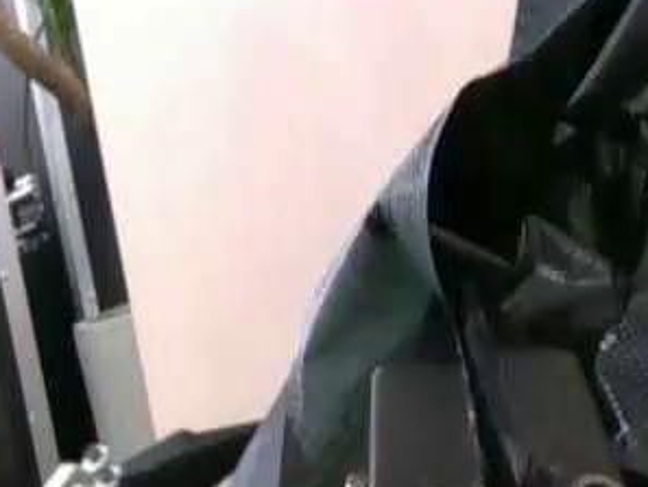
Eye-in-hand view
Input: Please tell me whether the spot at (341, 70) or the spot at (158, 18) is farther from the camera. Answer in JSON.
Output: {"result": "spot at (158, 18)"}
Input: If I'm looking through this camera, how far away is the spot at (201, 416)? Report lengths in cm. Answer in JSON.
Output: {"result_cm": 68.2}
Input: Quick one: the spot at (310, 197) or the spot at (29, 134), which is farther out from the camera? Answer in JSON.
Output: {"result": "spot at (29, 134)"}
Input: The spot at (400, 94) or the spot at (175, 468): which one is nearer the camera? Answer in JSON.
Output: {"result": "spot at (175, 468)"}
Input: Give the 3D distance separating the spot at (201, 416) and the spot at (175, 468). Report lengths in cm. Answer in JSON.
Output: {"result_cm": 39.4}
